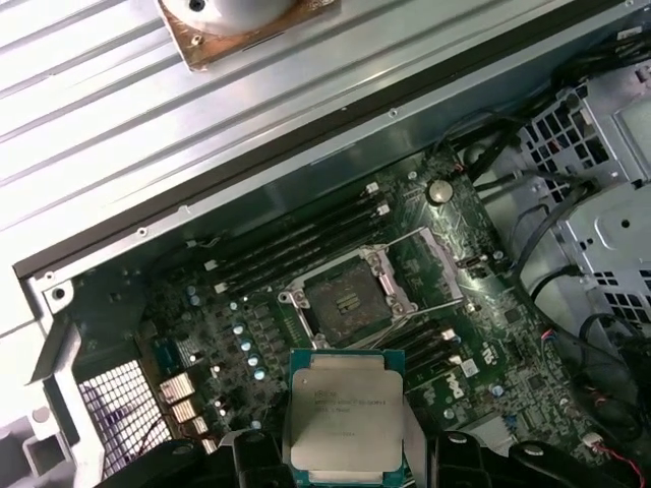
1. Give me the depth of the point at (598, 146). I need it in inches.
Somewhere near 11.2 inches.
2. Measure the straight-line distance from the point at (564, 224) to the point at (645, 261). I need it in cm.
They're about 7.8 centimeters apart.
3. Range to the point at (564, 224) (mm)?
Depth: 272 millimeters.
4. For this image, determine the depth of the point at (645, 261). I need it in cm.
29.0 centimeters, roughly.
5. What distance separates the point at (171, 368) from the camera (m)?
The camera is 0.330 meters from the point at (171, 368).
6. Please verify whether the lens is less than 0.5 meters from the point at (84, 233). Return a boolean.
True
